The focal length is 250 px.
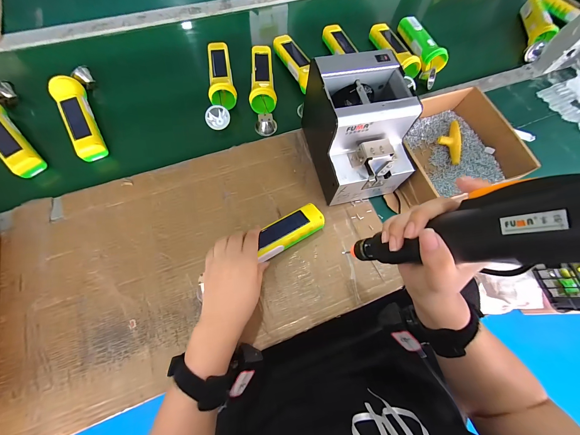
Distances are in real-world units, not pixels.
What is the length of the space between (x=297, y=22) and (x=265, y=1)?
1.069ft

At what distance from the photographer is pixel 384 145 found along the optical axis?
1.178ft

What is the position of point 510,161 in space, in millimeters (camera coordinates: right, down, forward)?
(389, -98, 436)

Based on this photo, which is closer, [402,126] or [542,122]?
[402,126]

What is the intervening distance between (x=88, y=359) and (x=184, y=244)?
0.189 m

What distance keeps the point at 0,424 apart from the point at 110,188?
0.327m

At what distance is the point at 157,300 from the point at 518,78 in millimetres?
878

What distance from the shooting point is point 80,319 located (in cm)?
34.9

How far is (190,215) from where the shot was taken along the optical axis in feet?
1.355

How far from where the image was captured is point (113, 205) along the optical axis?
410mm

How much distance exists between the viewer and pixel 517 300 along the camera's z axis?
3.071ft

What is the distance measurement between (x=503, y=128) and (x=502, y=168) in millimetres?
71

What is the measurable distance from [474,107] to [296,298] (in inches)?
19.02

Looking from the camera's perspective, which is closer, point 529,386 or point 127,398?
point 529,386

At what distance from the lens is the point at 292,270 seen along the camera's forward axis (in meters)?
0.389

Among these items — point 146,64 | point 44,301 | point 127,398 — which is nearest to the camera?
point 127,398

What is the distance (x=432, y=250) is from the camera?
188 mm

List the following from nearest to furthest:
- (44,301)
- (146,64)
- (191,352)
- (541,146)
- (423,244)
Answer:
(423,244) < (191,352) < (44,301) < (541,146) < (146,64)

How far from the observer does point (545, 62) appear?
1.856 feet

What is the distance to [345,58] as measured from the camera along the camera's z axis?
36.4 centimetres

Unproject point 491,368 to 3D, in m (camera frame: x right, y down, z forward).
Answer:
(0.226, 0.168, 0.277)

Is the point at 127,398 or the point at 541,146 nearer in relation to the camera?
the point at 127,398

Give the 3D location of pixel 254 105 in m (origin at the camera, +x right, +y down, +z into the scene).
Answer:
(-0.070, -0.220, 0.487)
